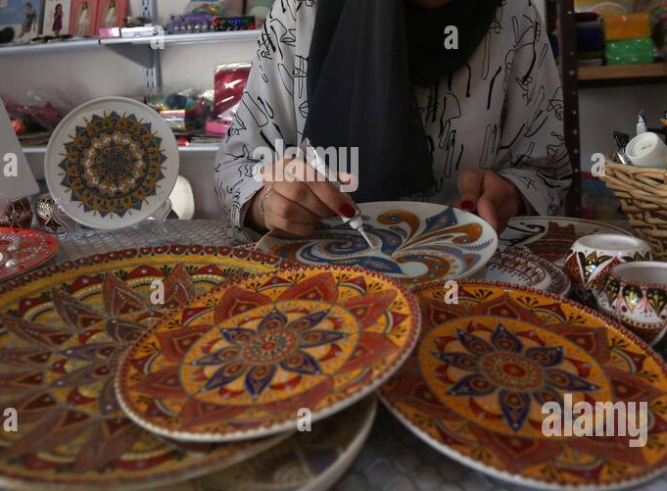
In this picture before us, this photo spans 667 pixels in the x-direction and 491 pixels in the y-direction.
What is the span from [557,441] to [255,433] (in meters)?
0.20

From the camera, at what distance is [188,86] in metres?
2.65

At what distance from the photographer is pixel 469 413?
0.44m

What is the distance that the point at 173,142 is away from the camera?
1.19 m

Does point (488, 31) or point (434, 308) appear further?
point (488, 31)

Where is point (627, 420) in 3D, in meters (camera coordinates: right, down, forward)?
(0.20, 0.12, 0.45)

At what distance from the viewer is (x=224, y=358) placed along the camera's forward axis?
465 mm

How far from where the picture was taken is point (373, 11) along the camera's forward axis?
1.05 meters

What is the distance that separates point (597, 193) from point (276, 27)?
906 mm

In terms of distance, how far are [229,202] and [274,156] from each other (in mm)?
153

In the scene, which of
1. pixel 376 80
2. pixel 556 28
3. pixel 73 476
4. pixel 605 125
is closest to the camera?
pixel 73 476

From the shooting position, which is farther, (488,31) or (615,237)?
(488,31)

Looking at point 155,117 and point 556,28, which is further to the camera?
point 556,28

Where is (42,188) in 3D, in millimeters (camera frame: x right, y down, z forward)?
(-1188, -234, 2606)

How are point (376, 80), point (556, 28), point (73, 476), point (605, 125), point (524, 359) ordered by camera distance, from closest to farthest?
1. point (73, 476)
2. point (524, 359)
3. point (376, 80)
4. point (556, 28)
5. point (605, 125)

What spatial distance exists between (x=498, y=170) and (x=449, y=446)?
902 mm

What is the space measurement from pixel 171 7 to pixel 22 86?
81 centimetres

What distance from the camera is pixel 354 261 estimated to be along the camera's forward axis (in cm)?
75

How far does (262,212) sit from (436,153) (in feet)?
1.40

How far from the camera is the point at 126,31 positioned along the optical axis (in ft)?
7.74

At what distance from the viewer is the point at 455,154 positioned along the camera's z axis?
1.24 meters

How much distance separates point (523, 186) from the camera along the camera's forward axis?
42.8 inches

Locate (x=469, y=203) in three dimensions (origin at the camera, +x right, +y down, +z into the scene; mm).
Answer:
(197, -63, 959)
